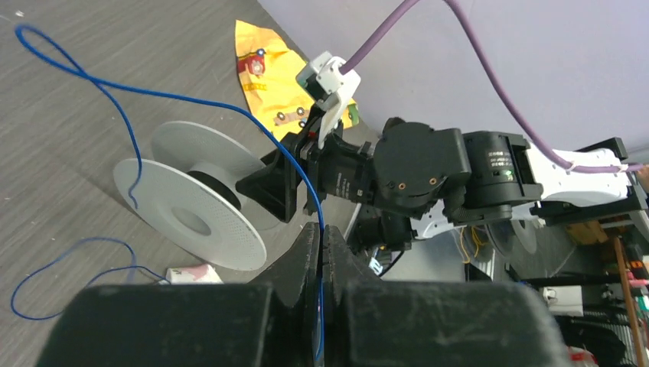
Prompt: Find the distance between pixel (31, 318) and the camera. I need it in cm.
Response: It's about 35.2cm away.

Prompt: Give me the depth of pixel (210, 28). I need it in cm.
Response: That's 61.1cm.

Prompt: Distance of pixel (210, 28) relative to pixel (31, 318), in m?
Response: approx 0.517m

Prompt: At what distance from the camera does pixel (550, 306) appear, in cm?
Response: Pixel (550, 306) sits about 306.4cm away.

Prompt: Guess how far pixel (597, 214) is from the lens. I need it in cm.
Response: The camera is 42.0cm from pixel (597, 214).

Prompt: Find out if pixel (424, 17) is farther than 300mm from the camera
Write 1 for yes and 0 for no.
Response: 1

